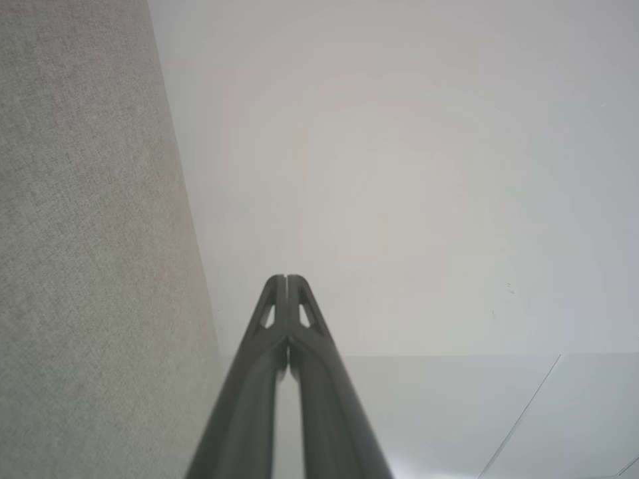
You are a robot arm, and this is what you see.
Which of pixel 82,159 and pixel 28,23 is at the greater distance from the camera? Reply in plain English.
=> Pixel 82,159, it's more distant.
